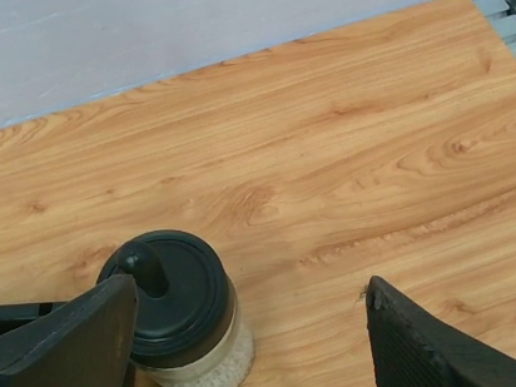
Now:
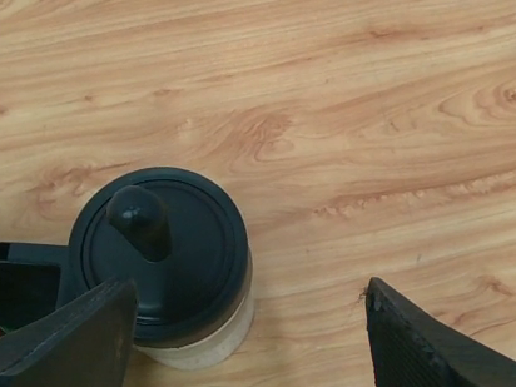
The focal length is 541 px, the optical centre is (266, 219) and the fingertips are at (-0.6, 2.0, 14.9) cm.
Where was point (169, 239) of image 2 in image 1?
[165, 278]
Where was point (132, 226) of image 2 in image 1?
[134, 267]
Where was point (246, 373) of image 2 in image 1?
out of view
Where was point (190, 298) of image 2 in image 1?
[186, 324]
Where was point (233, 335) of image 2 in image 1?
[231, 360]
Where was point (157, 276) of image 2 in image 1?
[159, 309]
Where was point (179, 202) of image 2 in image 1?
[171, 252]
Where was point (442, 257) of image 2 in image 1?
[411, 287]
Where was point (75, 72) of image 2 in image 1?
[98, 172]
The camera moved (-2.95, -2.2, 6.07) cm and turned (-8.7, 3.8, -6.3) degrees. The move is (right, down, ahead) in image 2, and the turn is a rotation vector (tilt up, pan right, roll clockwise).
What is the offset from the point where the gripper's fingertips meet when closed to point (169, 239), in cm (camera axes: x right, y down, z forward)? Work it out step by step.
In image 1: (165, 278)
Lens distortion: small
Corrected for the turn = (165, 278) rotated by (8.7, -3.8, 6.3) degrees = (126, 182)
Parallax in y = 182 − 239 = -57 px
Pixels from centre = 182 − 219 = -37 px
Depth = (focal length × move down − pixels from centre × move ahead) ÷ parallax = (541 × (-2.2) − (-37) × 6.07) ÷ (-57) = (-1190.2 − (-224.59)) ÷ (-57) = -965.61 ÷ (-57) = 16.9 cm
Right of the camera = (x − centre x) × depth ÷ focal length = (169 − 266) × 16.9 ÷ 541 = -3.0 cm
Down from the camera = (y − centre y) × depth ÷ focal length = (239 − 219) × 16.9 ÷ 541 = 0.6 cm
Offset = (right, down, depth) − fingertips = (-3.0, 0.6, 16.9) − (-0.6, 2.0, 14.9) = (-2.4, -1.4, 2.0) cm
Between the fingers? no
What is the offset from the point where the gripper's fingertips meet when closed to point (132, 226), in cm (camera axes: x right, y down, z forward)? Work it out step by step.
In image 1: (134, 267)
Lens distortion: small
Corrected for the turn = (134, 267) rotated by (8.7, -3.8, 6.3) degrees = (95, 168)
Parallax in y = 168 − 226 = -58 px
Pixels from centre = 168 − 219 = -51 px
Depth = (focal length × move down − pixels from centre × move ahead) ÷ parallax = (541 × (-2.2) − (-51) × 6.07) ÷ (-58) = (-1190.2 − (-309.57)) ÷ (-58) = -880.63 ÷ (-58) = 15.2 cm
Right of the camera = (x − centre x) × depth ÷ focal length = (132 − 266) × 15.2 ÷ 541 = -3.8 cm
Down from the camera = (y − centre y) × depth ÷ focal length = (226 − 219) × 15.2 ÷ 541 = 0.2 cm
Offset = (right, down, depth) − fingertips = (-3.8, 0.2, 15.2) − (-0.6, 2.0, 14.9) = (-3.2, -1.8, 0.3) cm
Between the fingers? no
